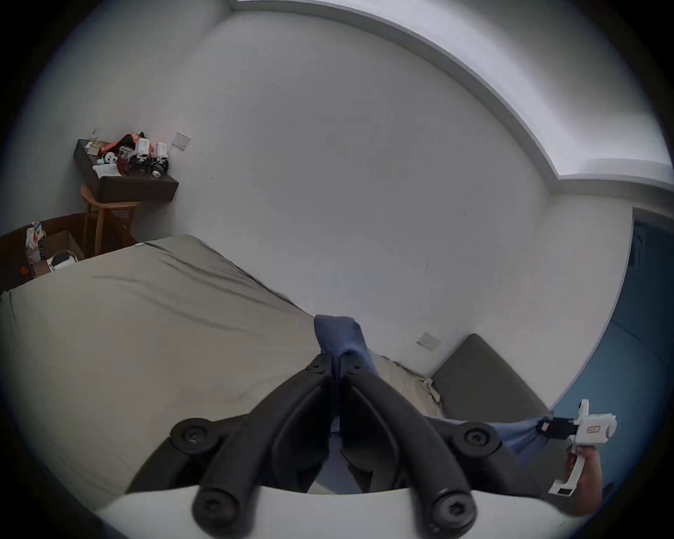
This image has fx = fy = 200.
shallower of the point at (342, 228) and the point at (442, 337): point at (342, 228)
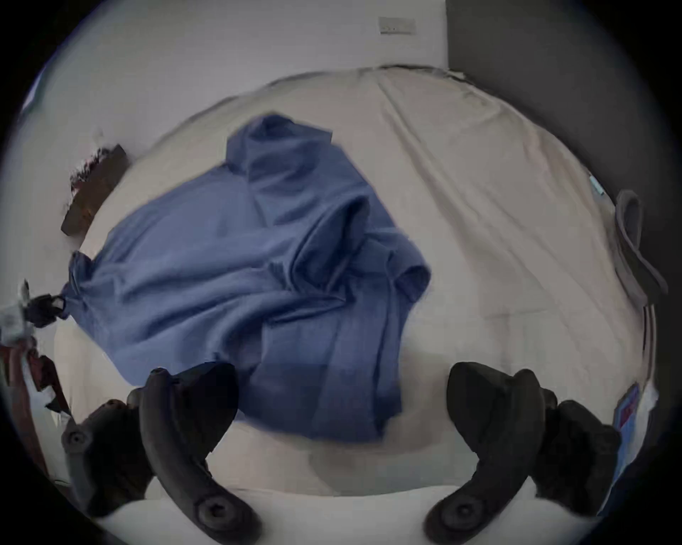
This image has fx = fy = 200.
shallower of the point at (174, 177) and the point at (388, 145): point at (388, 145)
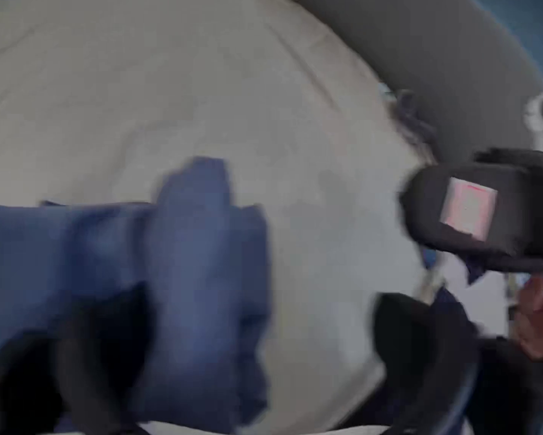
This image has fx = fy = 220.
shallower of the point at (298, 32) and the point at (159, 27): point at (159, 27)
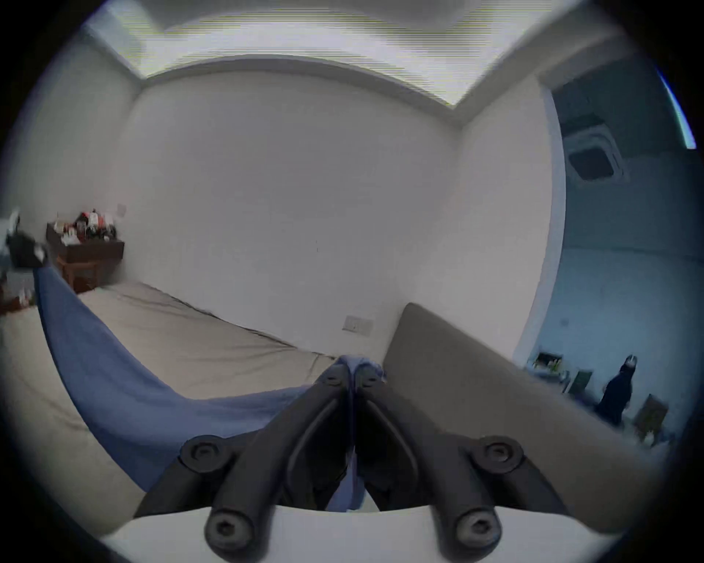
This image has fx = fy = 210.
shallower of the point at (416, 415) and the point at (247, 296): point at (416, 415)
